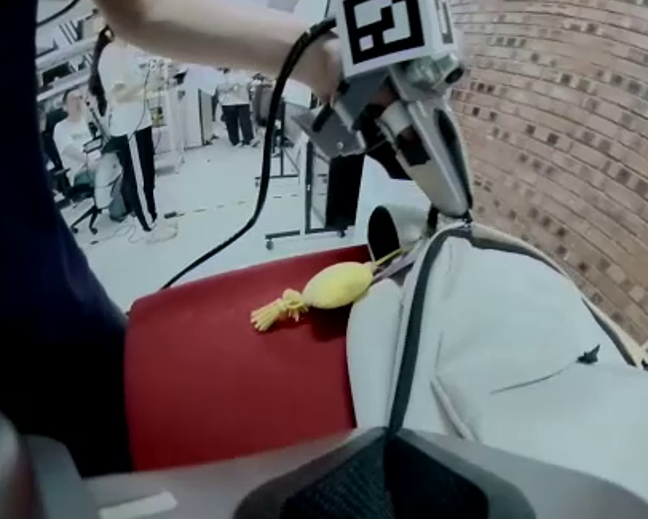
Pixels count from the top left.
Question: Which is nearer in depth, the spot at pixel column 296, row 425 or the spot at pixel column 281, row 320?
Answer: The spot at pixel column 296, row 425 is the nearer one.

Question: Please report the distance between the lens and the spot at pixel column 198, row 158.
Answer: It's roughly 137.4 inches from the lens.

Question: distance from the spot at pixel column 205, row 209 to the spot at pixel column 198, row 158?
Answer: Looks like 72.8 inches.

Question: the spot at pixel column 227, row 192 further from lens than the spot at pixel column 275, row 326
Answer: yes

Question: Give me the depth of the spot at pixel column 592, row 261.
Answer: Approximately 20.5 inches.

